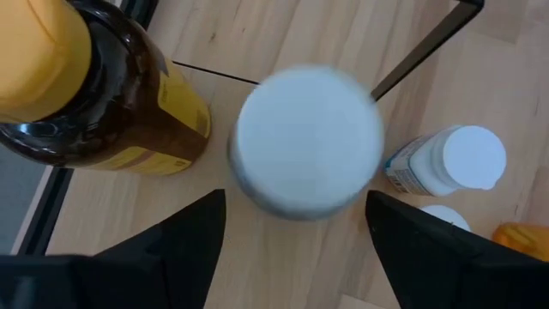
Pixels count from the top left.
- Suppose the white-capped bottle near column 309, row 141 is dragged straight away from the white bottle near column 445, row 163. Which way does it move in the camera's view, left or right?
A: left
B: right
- A
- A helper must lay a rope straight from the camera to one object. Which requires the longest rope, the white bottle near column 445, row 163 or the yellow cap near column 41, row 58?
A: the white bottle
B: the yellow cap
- A
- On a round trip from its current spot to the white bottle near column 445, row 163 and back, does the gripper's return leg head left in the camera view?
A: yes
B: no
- A
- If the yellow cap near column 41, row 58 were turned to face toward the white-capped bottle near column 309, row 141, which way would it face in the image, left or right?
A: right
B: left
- A
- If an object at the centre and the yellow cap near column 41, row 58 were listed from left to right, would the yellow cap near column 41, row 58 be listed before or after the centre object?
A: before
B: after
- A
